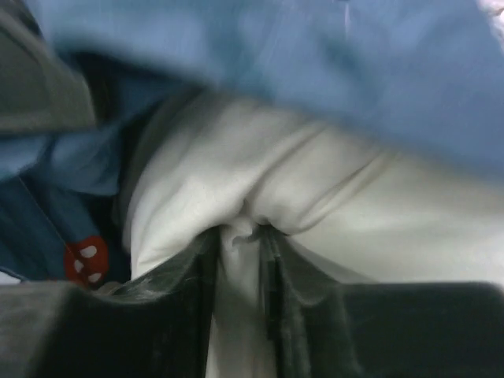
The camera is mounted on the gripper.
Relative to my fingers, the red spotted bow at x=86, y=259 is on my left.
